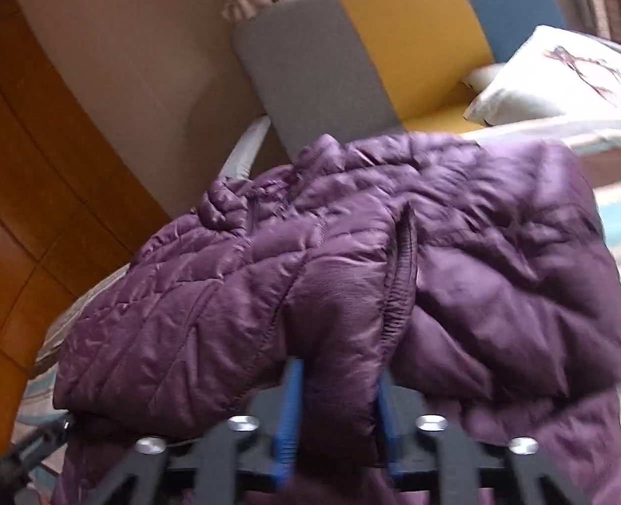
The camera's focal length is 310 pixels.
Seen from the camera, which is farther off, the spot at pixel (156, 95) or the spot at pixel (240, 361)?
the spot at pixel (156, 95)
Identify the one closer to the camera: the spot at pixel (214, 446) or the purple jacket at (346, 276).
the spot at pixel (214, 446)
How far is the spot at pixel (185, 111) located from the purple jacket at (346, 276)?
about 147.6 cm
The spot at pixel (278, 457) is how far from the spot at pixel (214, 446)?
about 1.7 cm
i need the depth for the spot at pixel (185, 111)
about 126.1 cm
